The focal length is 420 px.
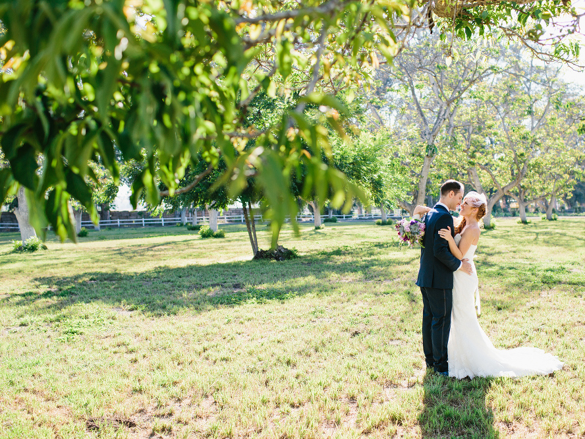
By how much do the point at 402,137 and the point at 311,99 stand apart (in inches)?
841

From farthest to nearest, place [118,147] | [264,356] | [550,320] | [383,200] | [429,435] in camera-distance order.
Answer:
[383,200], [550,320], [264,356], [429,435], [118,147]

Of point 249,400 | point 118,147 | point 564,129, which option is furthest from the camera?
point 564,129

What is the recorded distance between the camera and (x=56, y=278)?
38.0 ft

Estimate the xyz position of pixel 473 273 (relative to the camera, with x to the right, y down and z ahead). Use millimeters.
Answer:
(1942, 581, 4489)

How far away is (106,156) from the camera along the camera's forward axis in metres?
1.31

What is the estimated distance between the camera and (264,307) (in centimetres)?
757

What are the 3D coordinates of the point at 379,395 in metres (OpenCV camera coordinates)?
(0.85, 1.70, 4.10)

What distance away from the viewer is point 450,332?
4.61 metres

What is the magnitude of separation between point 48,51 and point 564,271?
12.4 metres

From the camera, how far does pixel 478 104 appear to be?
80.1 feet

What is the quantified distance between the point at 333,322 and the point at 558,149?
92.6 feet

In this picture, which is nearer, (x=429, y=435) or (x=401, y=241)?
(x=429, y=435)

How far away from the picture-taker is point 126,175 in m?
13.8

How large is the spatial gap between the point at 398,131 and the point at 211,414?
74.1ft

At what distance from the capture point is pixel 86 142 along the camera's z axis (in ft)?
3.98

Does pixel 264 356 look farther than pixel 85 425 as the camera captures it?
Yes

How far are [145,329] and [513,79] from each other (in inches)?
1019

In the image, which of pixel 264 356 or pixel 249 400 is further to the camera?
pixel 264 356

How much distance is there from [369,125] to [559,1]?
19.3 metres

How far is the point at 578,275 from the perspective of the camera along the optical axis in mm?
9947

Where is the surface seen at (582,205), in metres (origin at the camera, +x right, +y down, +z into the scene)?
(46.63, -2.28, 66.97)

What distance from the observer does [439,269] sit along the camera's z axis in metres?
4.39
